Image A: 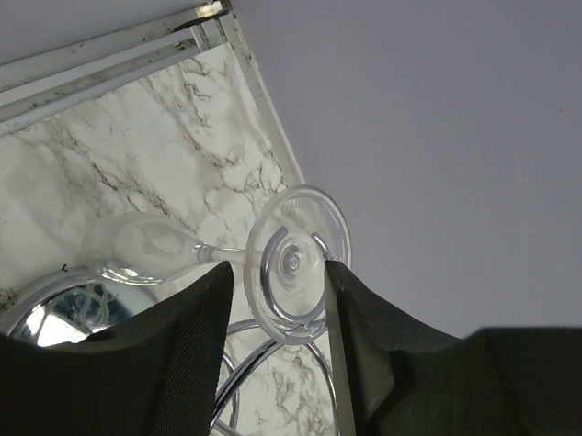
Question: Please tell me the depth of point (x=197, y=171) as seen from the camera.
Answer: Depth: 396 mm.

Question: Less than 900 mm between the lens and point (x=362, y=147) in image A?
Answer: Yes

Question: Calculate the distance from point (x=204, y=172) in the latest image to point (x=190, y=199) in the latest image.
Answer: Around 36 mm.

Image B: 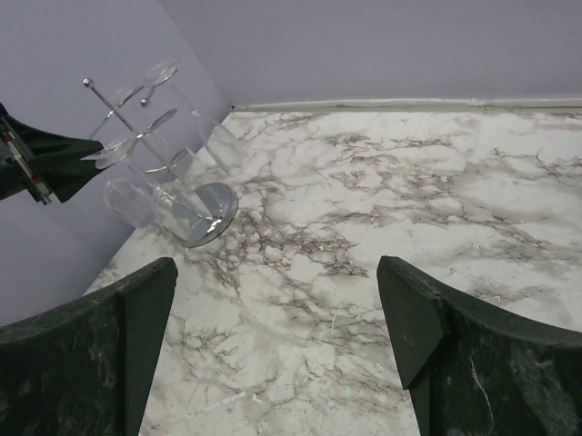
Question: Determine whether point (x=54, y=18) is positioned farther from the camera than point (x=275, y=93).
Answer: No

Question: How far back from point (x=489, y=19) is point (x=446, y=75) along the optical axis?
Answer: 100 mm farther.

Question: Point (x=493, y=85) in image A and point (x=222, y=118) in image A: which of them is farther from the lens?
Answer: I think point (x=222, y=118) in image A.

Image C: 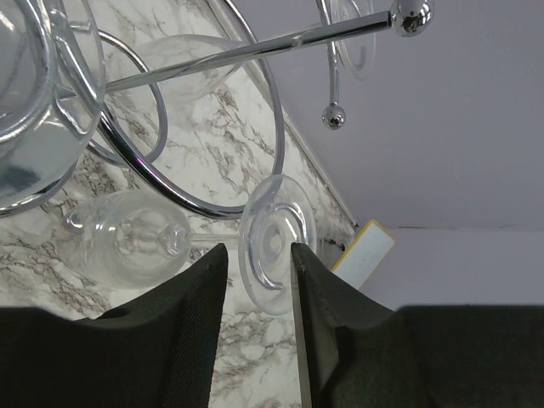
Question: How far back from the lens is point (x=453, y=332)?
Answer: I'd estimate 32 mm.

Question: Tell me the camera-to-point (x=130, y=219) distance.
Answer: Approximately 216 mm.

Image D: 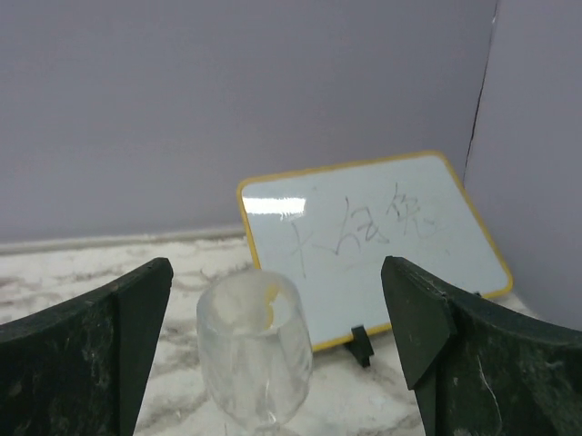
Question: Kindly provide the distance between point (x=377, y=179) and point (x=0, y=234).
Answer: That's roughly 628 mm.

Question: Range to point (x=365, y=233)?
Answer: Estimated at 428 mm.

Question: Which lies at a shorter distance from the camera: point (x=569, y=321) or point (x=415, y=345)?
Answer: It looks like point (x=415, y=345) is nearer.

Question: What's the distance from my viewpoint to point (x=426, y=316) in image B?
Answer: That's 98 mm.

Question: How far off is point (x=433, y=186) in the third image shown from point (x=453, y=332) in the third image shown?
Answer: Roughly 860 mm.

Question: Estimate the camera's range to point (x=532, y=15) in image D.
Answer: Roughly 444 mm from the viewpoint.

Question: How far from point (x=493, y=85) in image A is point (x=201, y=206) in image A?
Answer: approx 316 mm

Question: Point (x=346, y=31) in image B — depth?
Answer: Its depth is about 621 mm.

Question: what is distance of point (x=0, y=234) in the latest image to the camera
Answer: The camera is 603 mm from point (x=0, y=234) in the latest image.

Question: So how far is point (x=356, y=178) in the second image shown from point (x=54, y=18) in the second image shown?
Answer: The distance is about 620 mm.

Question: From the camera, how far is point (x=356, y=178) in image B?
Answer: 593 mm.

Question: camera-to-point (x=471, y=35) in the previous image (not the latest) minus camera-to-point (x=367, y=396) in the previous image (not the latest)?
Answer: 408 mm.

